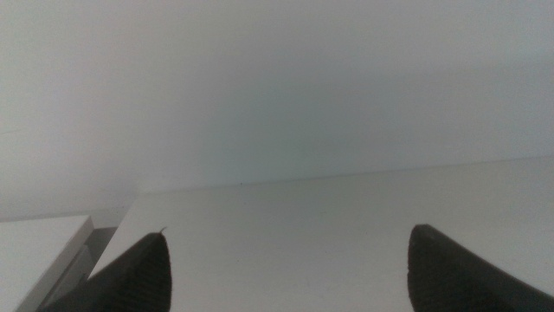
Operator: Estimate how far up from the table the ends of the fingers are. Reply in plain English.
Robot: The fingertips are 21.3 centimetres off the table.
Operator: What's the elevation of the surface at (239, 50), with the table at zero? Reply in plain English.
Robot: Measured up from the table, the surface at (239, 50) is at 21.8 centimetres.
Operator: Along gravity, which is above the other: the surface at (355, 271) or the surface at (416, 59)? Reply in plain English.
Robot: Of the surface at (355, 271) and the surface at (416, 59), the surface at (416, 59) is higher.
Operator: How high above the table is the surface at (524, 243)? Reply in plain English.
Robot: The surface at (524, 243) is 0.0 centimetres above the table.
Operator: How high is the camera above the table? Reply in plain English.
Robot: The lens's height over the table is 28.4 centimetres.
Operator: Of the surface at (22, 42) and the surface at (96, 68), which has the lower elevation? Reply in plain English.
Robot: Of the surface at (22, 42) and the surface at (96, 68), the surface at (96, 68) is lower.
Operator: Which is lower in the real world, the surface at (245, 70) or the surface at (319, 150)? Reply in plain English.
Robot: Of the surface at (245, 70) and the surface at (319, 150), the surface at (319, 150) is lower.
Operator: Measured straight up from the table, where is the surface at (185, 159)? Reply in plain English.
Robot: Measured up from the table, the surface at (185, 159) is at 5.4 centimetres.
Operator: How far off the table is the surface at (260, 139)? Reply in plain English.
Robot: Relative to the table, the height of the surface at (260, 139) is 7.5 centimetres.
